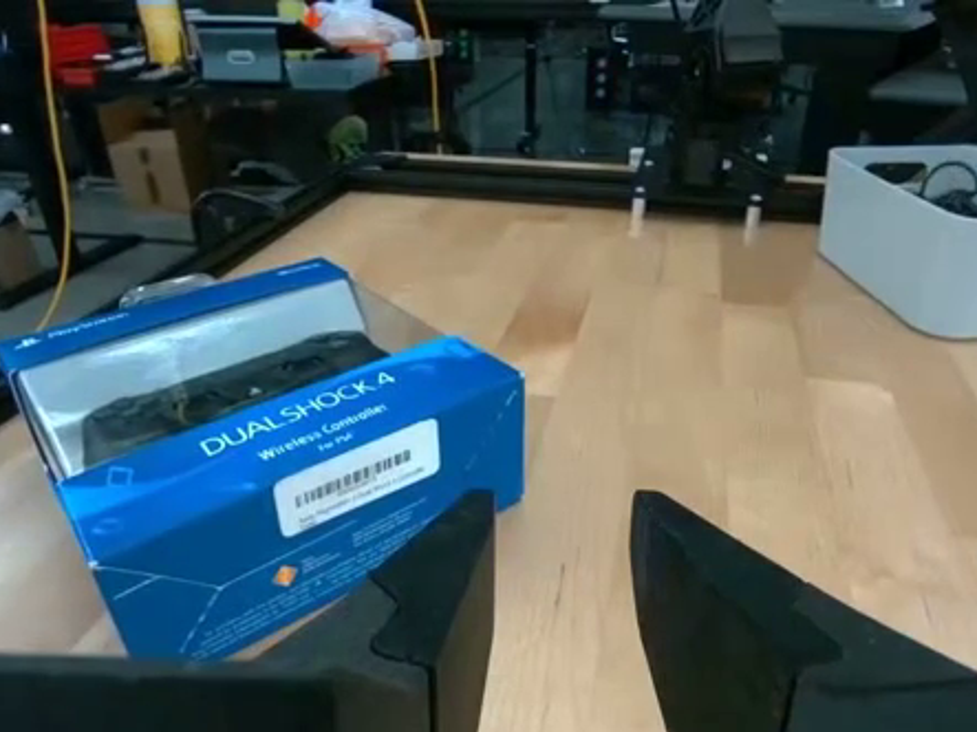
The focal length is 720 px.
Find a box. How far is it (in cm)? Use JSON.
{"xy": [261, 448], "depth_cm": 25.3}
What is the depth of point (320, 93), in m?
1.90
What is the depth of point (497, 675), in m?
0.25
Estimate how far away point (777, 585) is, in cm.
7.4
